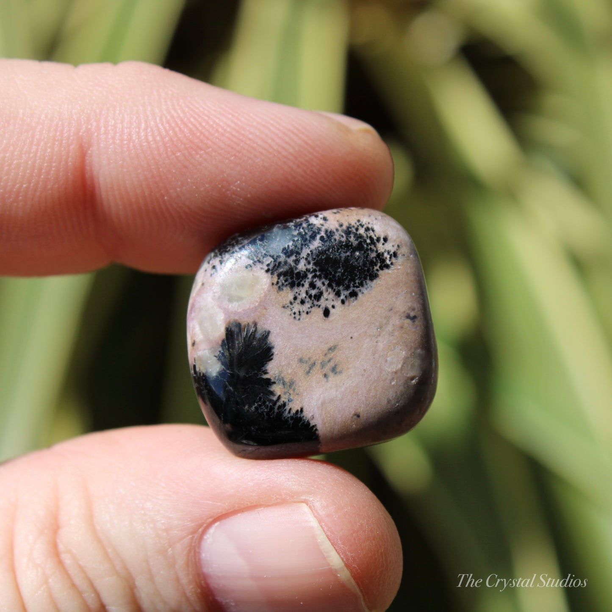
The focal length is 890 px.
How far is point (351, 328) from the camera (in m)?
0.078
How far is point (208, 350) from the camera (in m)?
0.078
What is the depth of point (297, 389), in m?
0.078
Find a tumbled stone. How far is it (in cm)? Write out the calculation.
Pixel: (312, 335)
Opposite edges: (206, 415), (416, 258)
Span in the image = sqrt((416 - 206)^2 + (415 - 258)^2) = 262 px
Physical span ≈ 2.3 cm
Distance = focal length * physical span / span in the image = 890 * 2.3 / 262 = 7.8 cm
